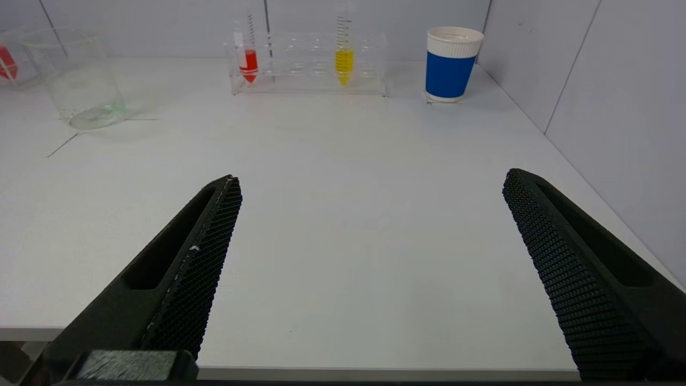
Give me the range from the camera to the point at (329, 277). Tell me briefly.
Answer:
It's roughly 0.268 meters from the lens.
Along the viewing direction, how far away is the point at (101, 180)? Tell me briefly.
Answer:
I'd estimate 0.361 meters.
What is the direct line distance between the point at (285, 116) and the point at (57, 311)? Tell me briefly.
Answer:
About 0.329 meters apart.
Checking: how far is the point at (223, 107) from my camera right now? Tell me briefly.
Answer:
0.500 meters from the camera.
